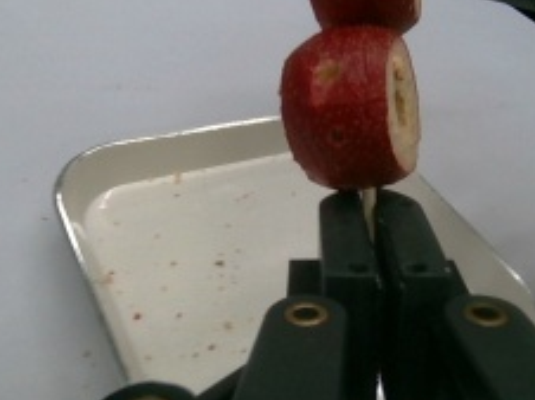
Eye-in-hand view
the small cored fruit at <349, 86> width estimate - 25 mm
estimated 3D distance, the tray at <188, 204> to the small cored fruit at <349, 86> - 140 mm
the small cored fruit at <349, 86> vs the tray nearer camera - The small cored fruit
